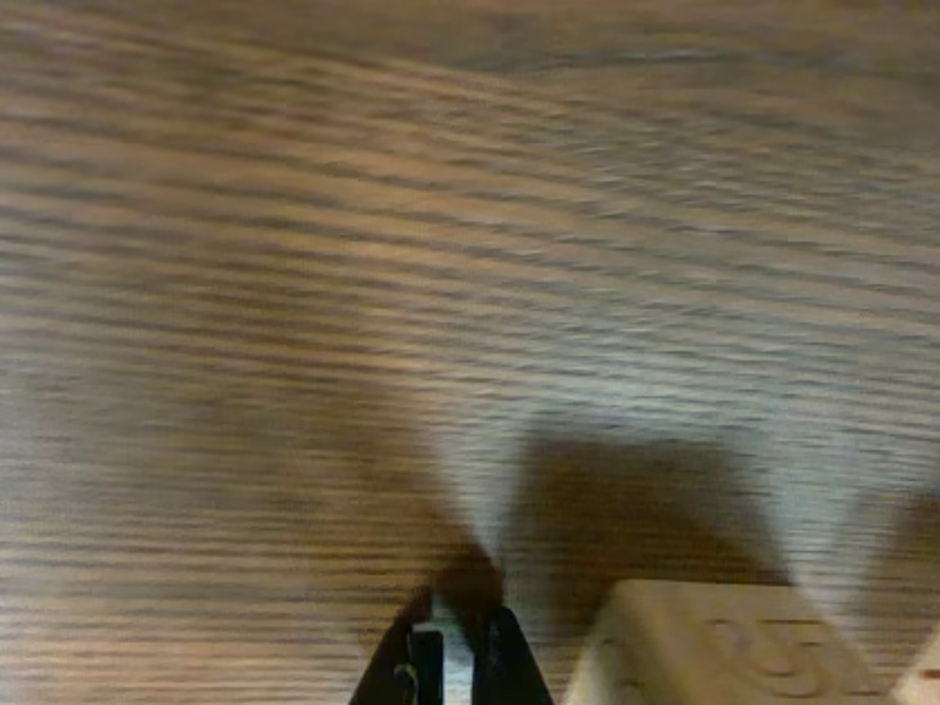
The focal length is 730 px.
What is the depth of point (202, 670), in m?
0.09
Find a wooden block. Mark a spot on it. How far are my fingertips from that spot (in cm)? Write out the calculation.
Where the fingertips would meet: at (424, 661), depth ≈ 9.5 cm
Wooden block: at (726, 701), depth ≈ 7.9 cm
Ahead = object depth - fingertip depth = 7.9 - 9.5 = -1.6 cm
Right of the fingertips ≈ 3.3 cm
Down from the fingertips ≈ -0.1 cm
Total distance = √(ahead² + right² + down²) = √((-1.6)² + 3.3² + (-0.1)²) = 3.7 cm
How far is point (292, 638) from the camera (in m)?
0.09
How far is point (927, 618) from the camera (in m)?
0.11
